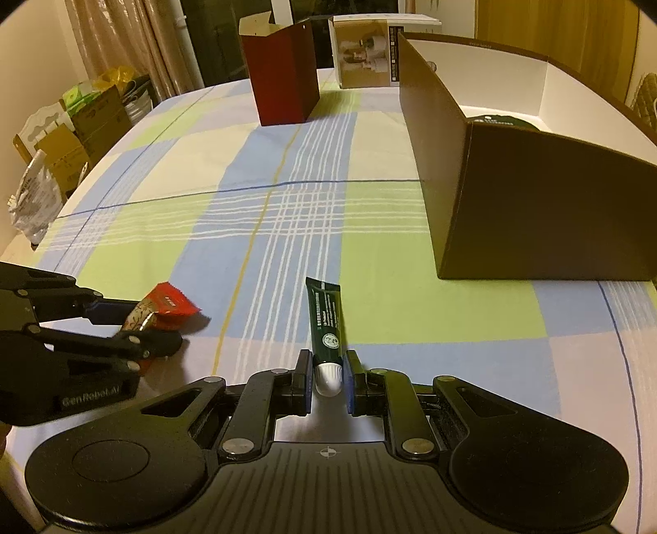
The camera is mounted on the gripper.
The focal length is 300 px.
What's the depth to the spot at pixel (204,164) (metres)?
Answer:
~0.354 metres
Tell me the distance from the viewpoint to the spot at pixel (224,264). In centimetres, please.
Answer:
~24.2 centimetres
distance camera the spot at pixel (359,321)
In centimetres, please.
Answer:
~19.6 centimetres
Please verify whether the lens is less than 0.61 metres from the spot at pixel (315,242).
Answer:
yes
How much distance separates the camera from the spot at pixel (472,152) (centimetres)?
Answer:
~12.5 centimetres
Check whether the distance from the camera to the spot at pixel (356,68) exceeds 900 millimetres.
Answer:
no
